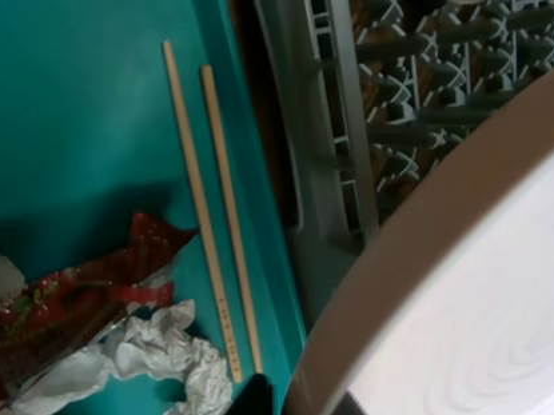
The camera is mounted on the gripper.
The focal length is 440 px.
Q: how far left right up down to get on the teal tray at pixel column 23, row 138
(Unit: m) Leave out the unit. Count right and down as positive.
A: (-0.148, -0.020)
Q: Would a 0.09 m advance of the TCP along its approach vector fall short of the teal tray?
A: yes
Q: Would you say the shiny red snack wrapper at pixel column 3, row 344 is less than 0.45 m from the gripper's fingertips?
A: yes
